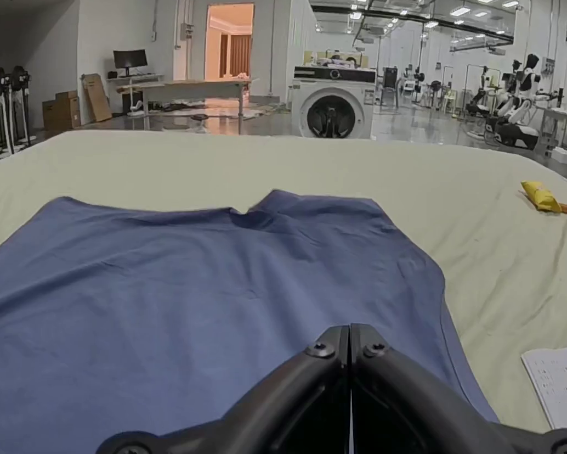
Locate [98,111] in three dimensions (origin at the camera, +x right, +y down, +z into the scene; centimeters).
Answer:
(-344.6, -190.8, 486.3)

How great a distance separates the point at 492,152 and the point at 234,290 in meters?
1.08

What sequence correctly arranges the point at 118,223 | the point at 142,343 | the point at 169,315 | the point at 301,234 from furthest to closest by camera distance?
the point at 118,223 > the point at 301,234 > the point at 169,315 > the point at 142,343

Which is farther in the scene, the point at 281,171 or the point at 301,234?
the point at 281,171

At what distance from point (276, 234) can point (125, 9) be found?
704.4 cm

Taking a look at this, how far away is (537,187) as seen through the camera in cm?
53.6

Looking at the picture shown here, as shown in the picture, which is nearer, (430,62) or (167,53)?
(167,53)

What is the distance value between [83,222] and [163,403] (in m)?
0.38

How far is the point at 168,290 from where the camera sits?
35.9 centimetres

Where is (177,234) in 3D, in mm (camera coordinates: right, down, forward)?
(-162, 13, 463)

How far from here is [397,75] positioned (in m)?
6.93

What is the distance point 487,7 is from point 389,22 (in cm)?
293.9

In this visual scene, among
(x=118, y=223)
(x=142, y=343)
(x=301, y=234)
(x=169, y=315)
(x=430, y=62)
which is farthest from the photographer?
(x=430, y=62)

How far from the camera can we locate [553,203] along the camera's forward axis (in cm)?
49.4

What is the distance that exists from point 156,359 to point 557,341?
1.338ft

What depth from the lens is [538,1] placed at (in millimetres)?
3823

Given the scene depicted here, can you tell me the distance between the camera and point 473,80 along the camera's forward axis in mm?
6390

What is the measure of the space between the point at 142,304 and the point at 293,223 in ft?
0.75

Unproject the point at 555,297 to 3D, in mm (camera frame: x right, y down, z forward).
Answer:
(335, 103, 285)

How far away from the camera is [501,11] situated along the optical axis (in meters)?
5.63

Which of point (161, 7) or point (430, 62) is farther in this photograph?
point (430, 62)

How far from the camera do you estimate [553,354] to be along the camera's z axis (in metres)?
0.21

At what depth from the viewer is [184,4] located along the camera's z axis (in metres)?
5.60
